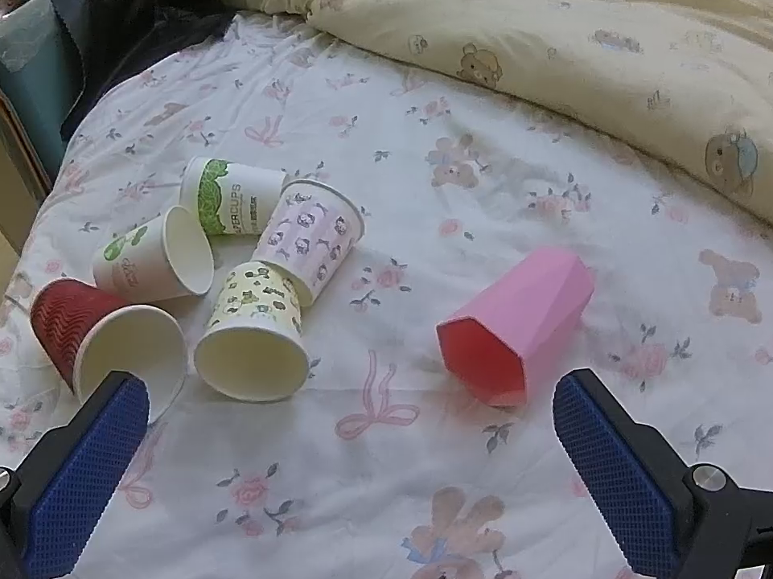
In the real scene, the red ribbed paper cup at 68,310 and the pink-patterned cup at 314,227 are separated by 178 mm, point to point.
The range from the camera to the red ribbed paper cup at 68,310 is 286 mm.
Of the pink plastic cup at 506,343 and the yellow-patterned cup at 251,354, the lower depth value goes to the pink plastic cup.
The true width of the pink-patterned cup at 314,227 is 59 mm.
